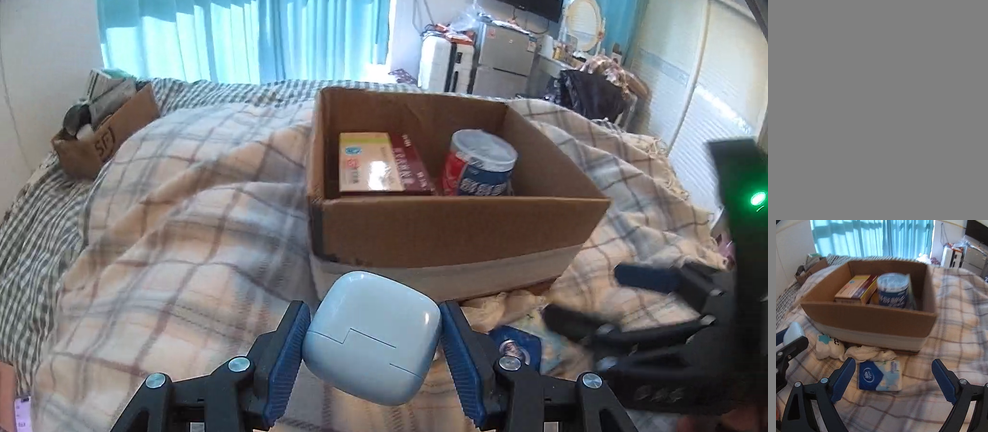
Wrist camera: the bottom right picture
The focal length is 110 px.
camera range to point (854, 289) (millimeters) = 226
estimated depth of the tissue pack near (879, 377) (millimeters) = 157
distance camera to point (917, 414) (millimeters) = 99
